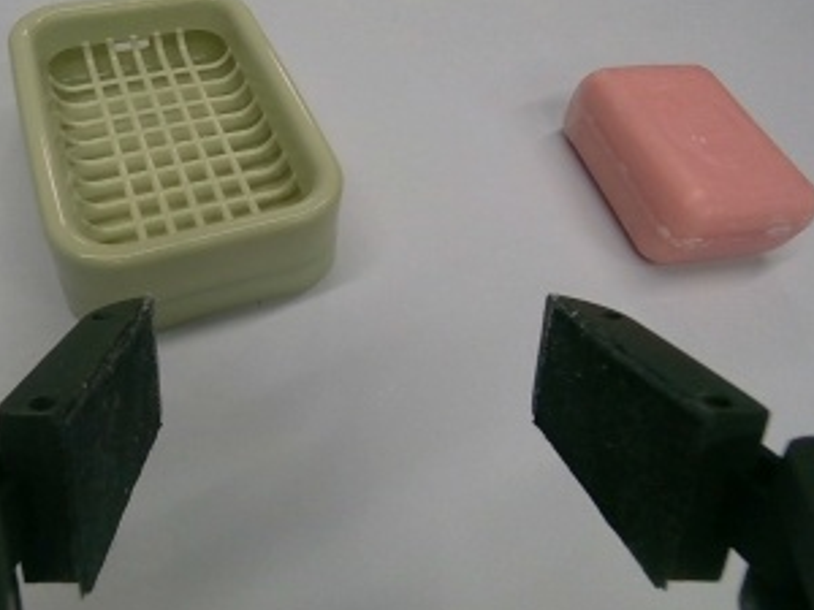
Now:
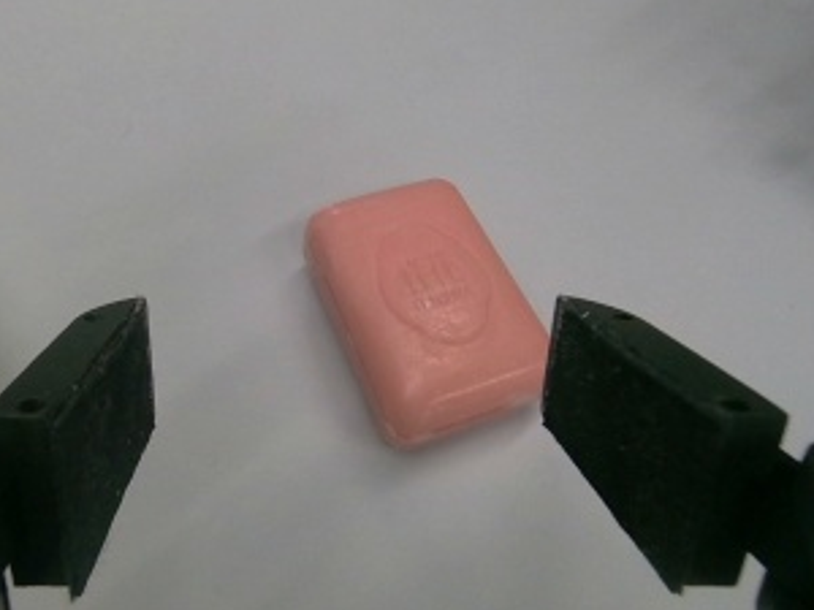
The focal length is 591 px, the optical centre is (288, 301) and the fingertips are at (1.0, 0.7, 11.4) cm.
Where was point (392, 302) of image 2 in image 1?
[670, 135]
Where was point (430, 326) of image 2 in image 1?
[704, 156]
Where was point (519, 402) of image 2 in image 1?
[777, 228]
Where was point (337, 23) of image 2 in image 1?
out of view
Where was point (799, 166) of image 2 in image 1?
out of view
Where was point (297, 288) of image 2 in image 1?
[552, 144]
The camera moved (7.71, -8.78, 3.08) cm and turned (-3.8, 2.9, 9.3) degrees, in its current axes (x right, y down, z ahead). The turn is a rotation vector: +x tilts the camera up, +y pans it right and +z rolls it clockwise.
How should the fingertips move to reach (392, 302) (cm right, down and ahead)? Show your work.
Same point in image 1: (670, 135)
Lens distortion: small
With the camera's turn undone = (670, 135) rotated by (3.8, -2.9, -9.3) degrees = (603, 40)
Parallax in y = 40 - 302 = -262 px
Pixels from centre = 40 - 301 = -261 px
Depth = (focal length * move down - pixels from centre * move ahead) / parallax = (591 * (-8.78) - (-261) * 3.08) / (-262) = (-5188.98 - (-803.88)) / (-262) = -4385.1 / (-262) = 16.7 cm
Right of the camera = (x - centre x) * depth / focal length = (392 - 288) * 16.7 / 591 = 2.9 cm
Down from the camera = (y - centre y) * depth / focal length = (302 - 301) * 16.7 / 591 = 0.0 cm
Offset = (right, down, depth) - fingertips = (2.9, 0.0, 16.7) - (1.0, 0.7, 11.4) = (1.9, -0.7, 5.3) cm
Would closing now pinch that exact spot? no
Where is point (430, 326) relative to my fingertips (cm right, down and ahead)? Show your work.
Same point in image 1: (704, 156)
Lens distortion: small
With the camera's turn undone = (704, 156) rotated by (3.8, -2.9, -9.3) degrees = (638, 57)
Parallax in y = 57 - 326 = -269 px
Pixels from centre = 57 - 301 = -244 px
Depth = (focal length * move down - pixels from centre * move ahead) / parallax = (591 * (-8.78) - (-244) * 3.08) / (-269) = (-5188.98 - (-751.52)) / (-269) = -4437.46 / (-269) = 16.5 cm
Right of the camera = (x - centre x) * depth / focal length = (430 - 288) * 16.5 / 591 = 4.0 cm
Down from the camera = (y - centre y) * depth / focal length = (326 - 301) * 16.5 / 591 = 0.7 cm
Offset = (right, down, depth) - fingertips = (4.0, 0.7, 16.5) - (1.0, 0.7, 11.4) = (3.0, 0.0, 5.1) cm
Would closing now pinch that exact spot? no
